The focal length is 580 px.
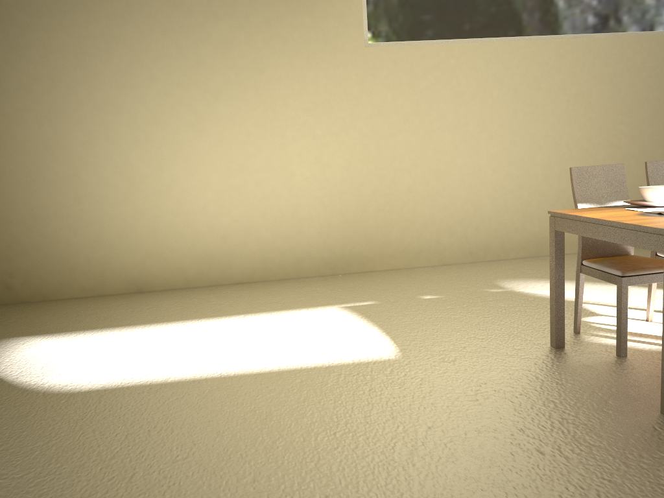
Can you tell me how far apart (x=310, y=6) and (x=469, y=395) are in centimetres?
410

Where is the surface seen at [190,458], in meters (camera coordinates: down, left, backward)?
(0.85, 0.57, -2.32)

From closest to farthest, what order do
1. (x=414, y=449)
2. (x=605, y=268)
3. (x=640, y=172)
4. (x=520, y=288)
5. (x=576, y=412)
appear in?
1. (x=414, y=449)
2. (x=576, y=412)
3. (x=605, y=268)
4. (x=520, y=288)
5. (x=640, y=172)

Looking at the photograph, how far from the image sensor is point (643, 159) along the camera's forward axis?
608 centimetres

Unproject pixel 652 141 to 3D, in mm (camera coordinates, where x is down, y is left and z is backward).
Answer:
(-1132, -3376, -6067)

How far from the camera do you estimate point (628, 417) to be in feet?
7.96

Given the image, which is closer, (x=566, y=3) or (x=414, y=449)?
(x=414, y=449)

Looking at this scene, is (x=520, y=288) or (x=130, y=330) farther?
(x=520, y=288)

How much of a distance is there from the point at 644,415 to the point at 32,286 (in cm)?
515

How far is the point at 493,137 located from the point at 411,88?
0.98 m

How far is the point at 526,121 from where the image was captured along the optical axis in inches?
230

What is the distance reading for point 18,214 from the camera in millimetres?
5347

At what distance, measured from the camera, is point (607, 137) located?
599 centimetres

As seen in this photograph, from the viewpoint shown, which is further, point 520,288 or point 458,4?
point 458,4

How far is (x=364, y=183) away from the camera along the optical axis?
18.8ft

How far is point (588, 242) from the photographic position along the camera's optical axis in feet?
11.2

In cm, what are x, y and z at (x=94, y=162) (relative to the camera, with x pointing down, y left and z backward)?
(-81, 221, -537)

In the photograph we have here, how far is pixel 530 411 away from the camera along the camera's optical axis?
8.33 feet

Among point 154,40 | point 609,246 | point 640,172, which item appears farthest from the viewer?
point 640,172

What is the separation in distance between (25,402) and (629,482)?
2831 millimetres

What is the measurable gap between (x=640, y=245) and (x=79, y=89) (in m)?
4.80

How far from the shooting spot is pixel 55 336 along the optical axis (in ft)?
13.9

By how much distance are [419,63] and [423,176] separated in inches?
43.0
